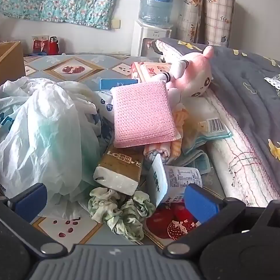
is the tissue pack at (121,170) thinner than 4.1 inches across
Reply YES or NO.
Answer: YES
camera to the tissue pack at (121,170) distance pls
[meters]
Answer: I'd estimate 0.27 meters.
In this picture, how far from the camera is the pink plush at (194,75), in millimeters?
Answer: It's about 358 millimeters away.
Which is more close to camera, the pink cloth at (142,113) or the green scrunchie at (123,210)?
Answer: Pretty sure it's the green scrunchie.
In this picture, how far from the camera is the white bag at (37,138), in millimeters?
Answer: The depth is 239 millimeters.
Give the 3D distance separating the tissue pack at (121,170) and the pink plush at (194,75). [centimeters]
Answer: Somewhere around 22 centimeters.
